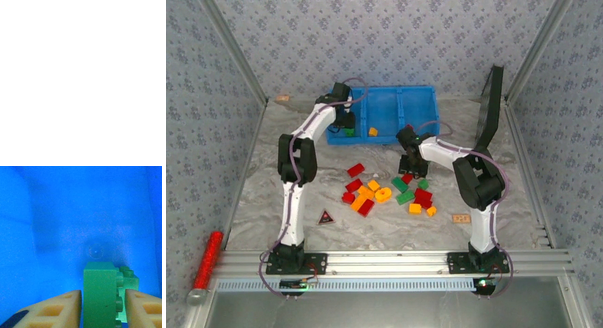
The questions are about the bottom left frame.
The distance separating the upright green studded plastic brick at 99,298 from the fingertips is 18 mm.
